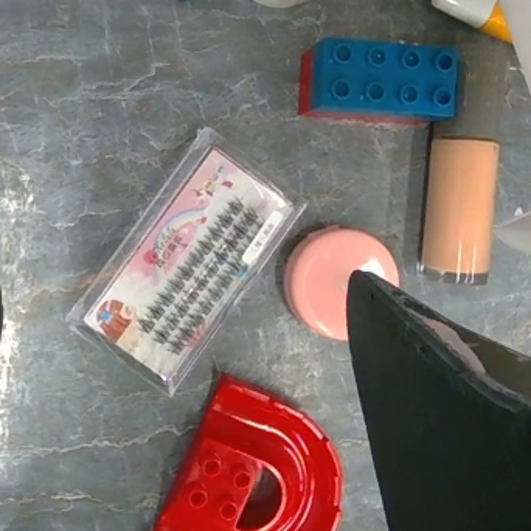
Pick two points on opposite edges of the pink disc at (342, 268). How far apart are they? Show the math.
Real span ≈ 5.4 cm
Endpoints: (297, 317), (373, 237)
Span in pixels = √((373 − 297)² + (317 − 237)²) = 110 px
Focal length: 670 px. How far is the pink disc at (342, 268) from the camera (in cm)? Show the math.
Distance from the camera = focal length × real span ÷ span in pixels = 670 × 5.4 ÷ 110 = 32.9 cm
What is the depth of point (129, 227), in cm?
33.2
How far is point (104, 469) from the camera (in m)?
0.332
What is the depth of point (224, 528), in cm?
32.4
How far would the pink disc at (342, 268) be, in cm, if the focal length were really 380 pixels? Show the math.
Distance from the camera = focal length × real span ÷ span in pixels = 380 × 5.4 ÷ 110 = 18.7 cm
